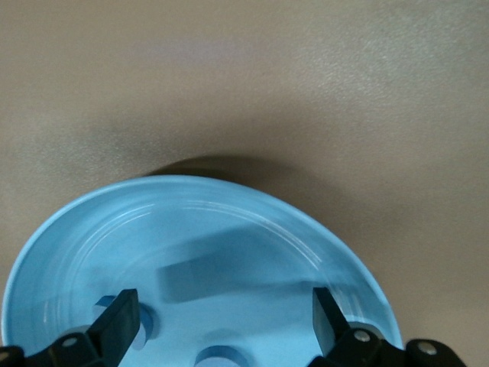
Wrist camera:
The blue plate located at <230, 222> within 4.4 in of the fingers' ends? yes
